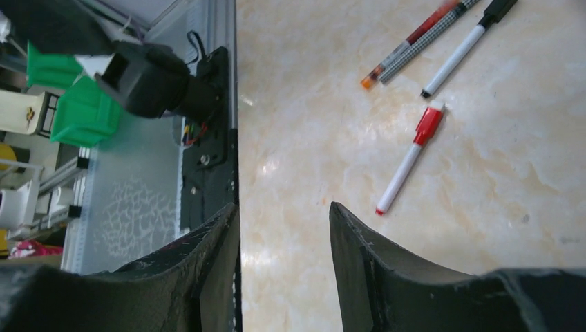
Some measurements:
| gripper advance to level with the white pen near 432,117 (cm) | 11.8 |
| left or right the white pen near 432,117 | right |
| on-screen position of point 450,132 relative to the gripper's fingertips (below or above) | above |
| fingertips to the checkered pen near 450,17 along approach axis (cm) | 20.0 |
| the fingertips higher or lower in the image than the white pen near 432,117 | lower |
